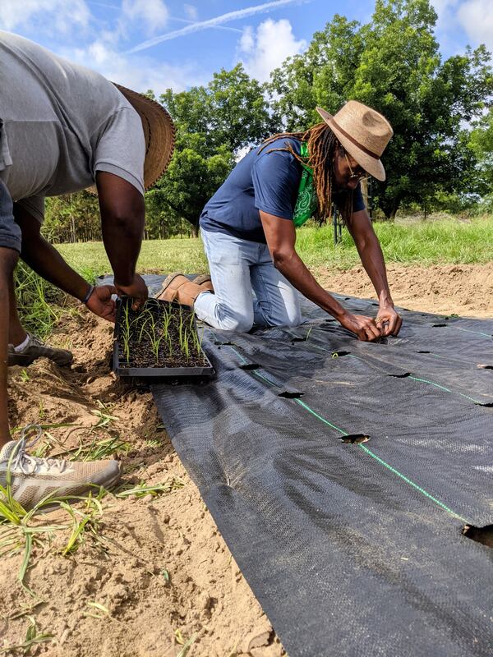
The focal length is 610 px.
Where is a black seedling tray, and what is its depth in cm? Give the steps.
Position in the image: (155, 371)
Endpoints: (114, 330), (206, 379)
Apparent span = sqrt((206 - 114)^2 + (379 - 330)^2) = 104 px
Physical span: about 34.1 cm
Depth = focal length * physical span / apparent span = 610 * 34.1 / 104 = 200.0 cm
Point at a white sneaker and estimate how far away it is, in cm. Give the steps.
Position in the image: (39, 352)
Endpoints: (8, 352), (73, 355)
Apparent span = sqrt((73 - 8)^2 + (355 - 352)^2) = 65 px
Physical span: about 22.7 cm
Depth = focal length * physical span / apparent span = 610 * 22.7 / 65 = 213.0 cm
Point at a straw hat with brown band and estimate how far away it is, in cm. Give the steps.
Position in the image: (151, 135)
Endpoints: (146, 96), (155, 181)
Apparent span = sqrt((155 - 146)^2 + (181 - 96)^2) = 85 px
Physical span: about 28.7 cm
Depth = focal length * physical span / apparent span = 610 * 28.7 / 85 = 206.0 cm
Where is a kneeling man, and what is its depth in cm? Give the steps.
Position in the image: (274, 219)
Endpoints: (218, 328), (371, 109)
Apparent span = sqrt((371 - 218)^2 + (328 - 109)^2) = 267 px
Physical span: about 112.8 cm
Depth = focal length * physical span / apparent span = 610 * 112.8 / 267 = 257.7 cm
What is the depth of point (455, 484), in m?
1.401
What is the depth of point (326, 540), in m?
1.251
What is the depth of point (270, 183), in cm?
238.7
